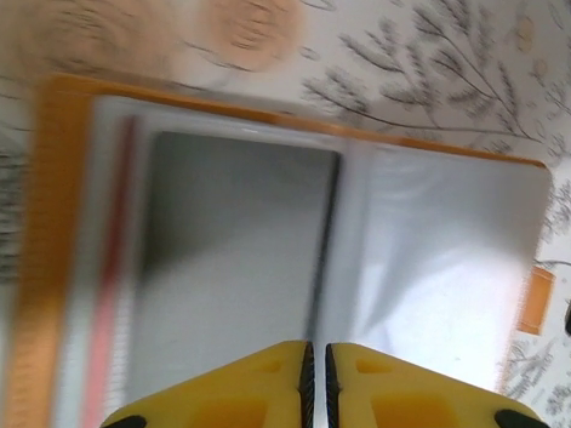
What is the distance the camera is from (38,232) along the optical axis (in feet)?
0.35

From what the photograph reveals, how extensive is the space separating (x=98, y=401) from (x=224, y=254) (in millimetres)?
46

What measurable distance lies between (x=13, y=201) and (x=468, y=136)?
0.491ft

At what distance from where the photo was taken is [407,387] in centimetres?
7.0

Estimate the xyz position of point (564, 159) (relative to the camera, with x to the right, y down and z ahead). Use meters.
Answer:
(0.130, -0.025, 0.210)

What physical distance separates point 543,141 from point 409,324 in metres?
0.11

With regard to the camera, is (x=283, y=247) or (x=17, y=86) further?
(x=283, y=247)

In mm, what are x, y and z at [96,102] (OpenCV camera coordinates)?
(-42, -25, 105)

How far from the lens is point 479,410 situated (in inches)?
2.47

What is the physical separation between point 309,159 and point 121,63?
0.05 m

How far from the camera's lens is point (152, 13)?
114 mm

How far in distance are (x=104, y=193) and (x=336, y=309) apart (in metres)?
0.07

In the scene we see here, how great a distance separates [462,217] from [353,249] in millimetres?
38

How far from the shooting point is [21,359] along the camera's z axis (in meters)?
0.11

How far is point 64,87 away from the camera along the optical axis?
4.16 inches

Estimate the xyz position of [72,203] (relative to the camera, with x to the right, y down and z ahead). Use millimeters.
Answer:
(-47, -3, 107)

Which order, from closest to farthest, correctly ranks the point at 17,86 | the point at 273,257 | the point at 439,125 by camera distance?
the point at 17,86 → the point at 273,257 → the point at 439,125

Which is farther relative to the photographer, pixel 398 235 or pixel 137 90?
pixel 398 235

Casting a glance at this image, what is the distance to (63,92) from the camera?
0.10 m

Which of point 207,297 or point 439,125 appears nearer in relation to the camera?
point 207,297

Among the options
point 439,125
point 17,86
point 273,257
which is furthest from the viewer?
point 439,125

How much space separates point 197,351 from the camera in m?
0.13

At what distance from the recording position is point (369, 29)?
145mm
